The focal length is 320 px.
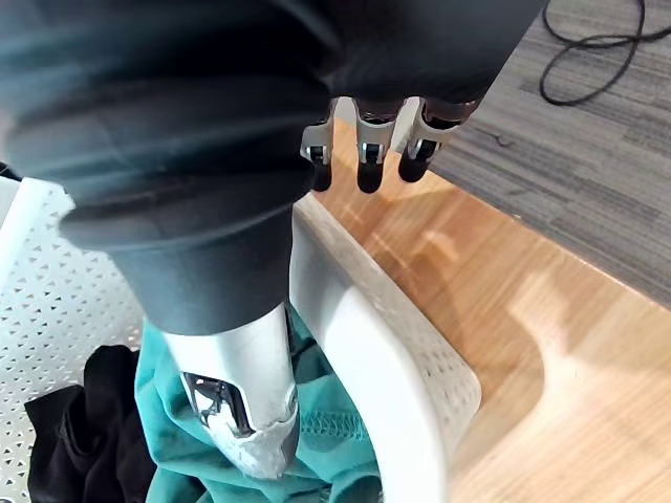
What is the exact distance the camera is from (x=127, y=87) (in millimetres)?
39

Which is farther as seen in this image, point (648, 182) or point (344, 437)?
point (648, 182)

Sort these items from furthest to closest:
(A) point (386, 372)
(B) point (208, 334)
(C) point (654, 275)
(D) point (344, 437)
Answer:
(C) point (654, 275), (D) point (344, 437), (A) point (386, 372), (B) point (208, 334)

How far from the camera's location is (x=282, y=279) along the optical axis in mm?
70

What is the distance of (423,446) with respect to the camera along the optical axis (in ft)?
0.280

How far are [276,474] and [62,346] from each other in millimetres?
281

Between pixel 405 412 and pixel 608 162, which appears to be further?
pixel 608 162

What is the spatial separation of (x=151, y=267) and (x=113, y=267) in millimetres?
257

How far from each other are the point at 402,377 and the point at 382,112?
0.093 meters

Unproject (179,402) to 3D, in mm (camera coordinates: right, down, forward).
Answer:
(-68, 65, 147)

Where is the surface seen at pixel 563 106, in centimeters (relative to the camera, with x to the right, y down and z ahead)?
(55.9, -37.1, 74.3)

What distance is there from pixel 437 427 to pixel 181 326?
7.2 cm

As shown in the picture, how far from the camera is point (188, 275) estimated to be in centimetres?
6.0

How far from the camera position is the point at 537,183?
74.9 centimetres

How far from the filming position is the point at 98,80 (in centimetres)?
3.8

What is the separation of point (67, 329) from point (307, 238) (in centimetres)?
27.4

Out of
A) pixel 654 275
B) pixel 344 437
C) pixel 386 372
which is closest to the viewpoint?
pixel 386 372

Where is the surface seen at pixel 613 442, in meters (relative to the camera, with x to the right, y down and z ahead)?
(0.113, 0.071, 0.122)

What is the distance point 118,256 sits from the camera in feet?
0.200

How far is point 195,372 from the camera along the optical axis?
0.227 ft

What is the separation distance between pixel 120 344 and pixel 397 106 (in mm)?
328

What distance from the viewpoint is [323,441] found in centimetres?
13.2
